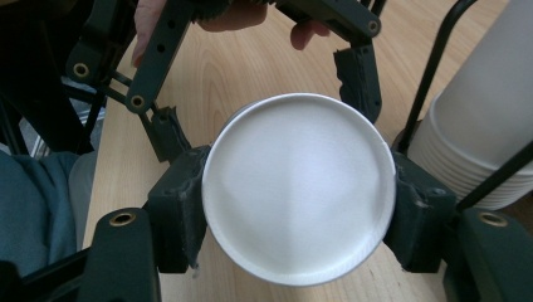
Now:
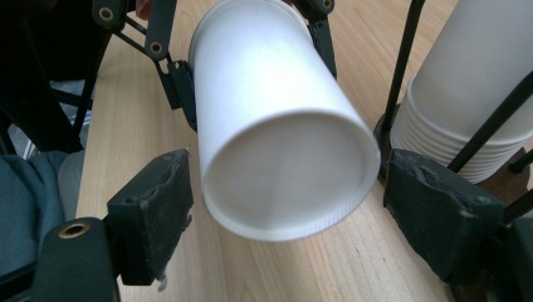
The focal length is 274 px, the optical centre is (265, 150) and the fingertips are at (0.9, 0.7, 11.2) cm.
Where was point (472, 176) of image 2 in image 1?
[493, 203]
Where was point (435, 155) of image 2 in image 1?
[457, 180]
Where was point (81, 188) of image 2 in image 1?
[92, 192]
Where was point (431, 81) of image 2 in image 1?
[456, 102]
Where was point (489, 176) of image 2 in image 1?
[511, 203]
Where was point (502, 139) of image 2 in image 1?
[532, 169]
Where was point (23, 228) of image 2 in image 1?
[34, 232]
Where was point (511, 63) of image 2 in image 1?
out of view
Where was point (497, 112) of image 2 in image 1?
[532, 145]
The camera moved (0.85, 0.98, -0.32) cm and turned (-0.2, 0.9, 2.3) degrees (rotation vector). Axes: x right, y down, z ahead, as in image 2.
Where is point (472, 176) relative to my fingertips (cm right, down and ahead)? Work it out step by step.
Same point in image 1: (493, 203)
Lens distortion: small
Corrected for the turn = (493, 203) rotated by (0.2, -0.9, -2.3) degrees = (488, 192)
Parallax in x = 488 - 472 = 16 px
Pixels from centre = 488 - 265 = 223 px
Depth = (focal length × move right - pixels from centre × move ahead) / parallax = (274 × 0.85 - 223 × (-0.32)) / 16 = (232.9 - (-71.36)) / 16 = 304.26 / 16 = 19.0 cm
Right of the camera = (x - centre x) × depth / focal length = (472 - 265) × 19.0 / 274 = 14.4 cm
Down from the camera = (y - centre y) × depth / focal length = (176 - 150) × 19.0 / 274 = 1.8 cm
Offset = (right, down, depth) - fingertips = (14.4, 1.8, 19.0) - (0.9, 0.7, 11.2) = (13.5, 1.1, 7.8) cm
Would the fingertips close on that exact spot? no
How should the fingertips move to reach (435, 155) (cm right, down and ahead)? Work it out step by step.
Same point in image 1: (457, 180)
Lens distortion: small
Corrected for the turn = (457, 180) rotated by (0.2, -0.9, -2.3) degrees = (452, 171)
Parallax in x = 452 - 435 = 17 px
Pixels from centre = 452 - 265 = 187 px
Depth = (focal length × move right - pixels from centre × move ahead) / parallax = (274 × 0.85 - 187 × (-0.32)) / 17 = (232.9 - (-59.84)) / 17 = 292.74 / 17 = 17.2 cm
Right of the camera = (x - centre x) × depth / focal length = (435 - 265) × 17.2 / 274 = 10.7 cm
Down from the camera = (y - centre y) × depth / focal length = (155 - 150) × 17.2 / 274 = 0.3 cm
Offset = (right, down, depth) - fingertips = (10.7, 0.3, 17.2) - (0.9, 0.7, 11.2) = (9.8, -0.4, 6.0) cm
Would the fingertips close on that exact spot? no
